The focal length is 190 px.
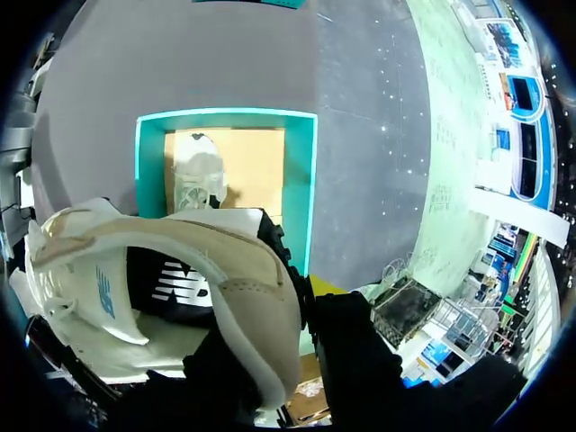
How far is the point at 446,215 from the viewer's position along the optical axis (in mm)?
2293

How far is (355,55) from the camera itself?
45.64 inches

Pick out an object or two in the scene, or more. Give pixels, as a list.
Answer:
- shoe (171, 270)

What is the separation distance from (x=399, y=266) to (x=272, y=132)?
2.307m

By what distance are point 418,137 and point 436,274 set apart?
2.636 m

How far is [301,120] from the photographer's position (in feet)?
1.045

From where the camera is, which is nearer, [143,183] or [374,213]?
[143,183]

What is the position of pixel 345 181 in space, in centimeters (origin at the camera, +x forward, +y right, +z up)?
(141.5, 40.4, 19.8)

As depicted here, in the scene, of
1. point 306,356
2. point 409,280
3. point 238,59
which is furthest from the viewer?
point 409,280

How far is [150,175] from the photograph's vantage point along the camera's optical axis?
0.273 metres

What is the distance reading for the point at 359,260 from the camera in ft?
5.574

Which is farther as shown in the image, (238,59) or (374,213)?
(374,213)

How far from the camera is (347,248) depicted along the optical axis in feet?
5.252

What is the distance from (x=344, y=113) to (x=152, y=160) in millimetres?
1330

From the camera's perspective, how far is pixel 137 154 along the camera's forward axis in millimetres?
212

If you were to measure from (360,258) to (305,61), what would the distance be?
1691 mm

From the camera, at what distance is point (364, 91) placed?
50.35 inches

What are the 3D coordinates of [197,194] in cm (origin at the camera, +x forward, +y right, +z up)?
(31.5, -17.1, 2.2)
